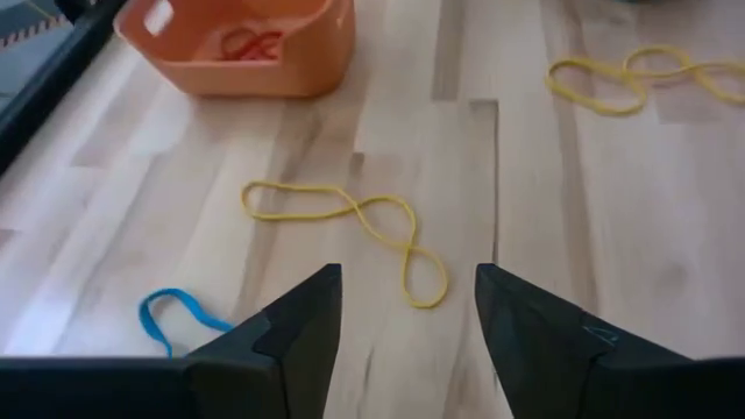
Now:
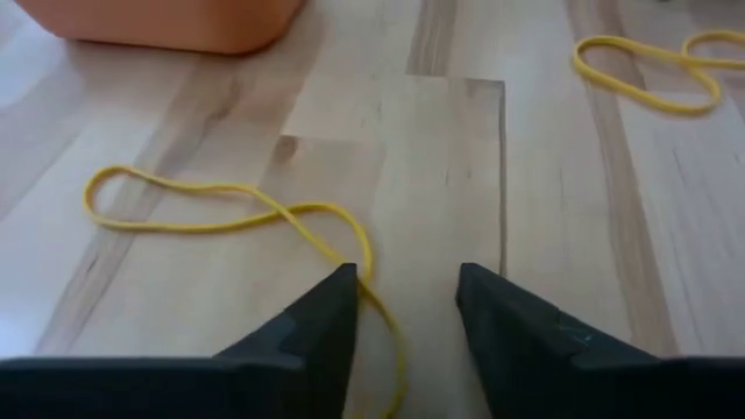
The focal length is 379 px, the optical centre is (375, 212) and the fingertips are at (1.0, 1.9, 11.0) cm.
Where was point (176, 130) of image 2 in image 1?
[285, 154]
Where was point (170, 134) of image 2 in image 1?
[282, 157]
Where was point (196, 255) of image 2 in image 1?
[316, 231]
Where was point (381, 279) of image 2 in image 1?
[422, 244]
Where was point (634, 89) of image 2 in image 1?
[586, 98]
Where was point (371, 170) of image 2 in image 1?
[413, 173]
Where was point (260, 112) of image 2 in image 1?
[337, 136]
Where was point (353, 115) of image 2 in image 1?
[398, 135]
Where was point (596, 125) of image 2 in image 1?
[558, 127]
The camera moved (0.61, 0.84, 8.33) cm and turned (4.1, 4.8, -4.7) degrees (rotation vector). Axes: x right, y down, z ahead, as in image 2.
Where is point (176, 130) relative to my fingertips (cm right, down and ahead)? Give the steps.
In image 1: (285, 154)
Lens distortion: small
Without the rotation = (285, 154) rotated by (-4.1, -4.8, 4.7) degrees = (256, 172)
Disparity in x = 256 - 176 = 80 px
Pixels from centre = 256 - 375 = -119 px
Depth = (focal length * move right - pixels from centre * move ahead) / disparity = (379 * 0.61 - (-119) * 8.33) / 80 = (231.19 - (-991.27)) / 80 = 1222.46 / 80 = 15.3 cm
Right of the camera = (x - centre x) * depth / focal length = (176 - 375) * 15.3 / 379 = -8.0 cm
Down from the camera = (y - centre y) * depth / focal length = (130 - 212) * 15.3 / 379 = -3.3 cm
Offset = (right, down, depth) - fingertips = (-8.0, -3.3, 15.3) - (1.0, 1.9, 11.0) = (-9.0, -5.2, 4.3) cm
If I closed now, would that point be between the fingertips? no
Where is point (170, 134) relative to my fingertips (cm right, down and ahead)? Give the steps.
In image 1: (282, 157)
Lens distortion: small
Without the rotation = (282, 157) rotated by (-4.1, -4.8, 4.7) degrees = (252, 175)
Disparity in x = 252 - 170 = 82 px
Pixels from centre = 252 - 375 = -123 px
Depth = (focal length * move right - pixels from centre * move ahead) / disparity = (379 * 0.61 - (-123) * 8.33) / 82 = (231.19 - (-1024.59)) / 82 = 1255.78 / 82 = 15.3 cm
Right of the camera = (x - centre x) * depth / focal length = (170 - 375) * 15.3 / 379 = -8.3 cm
Down from the camera = (y - centre y) * depth / focal length = (134 - 212) * 15.3 / 379 = -3.1 cm
Offset = (right, down, depth) - fingertips = (-8.3, -3.1, 15.3) - (1.0, 1.9, 11.0) = (-9.3, -5.0, 4.3) cm
If I closed now, would that point be between the fingertips? no
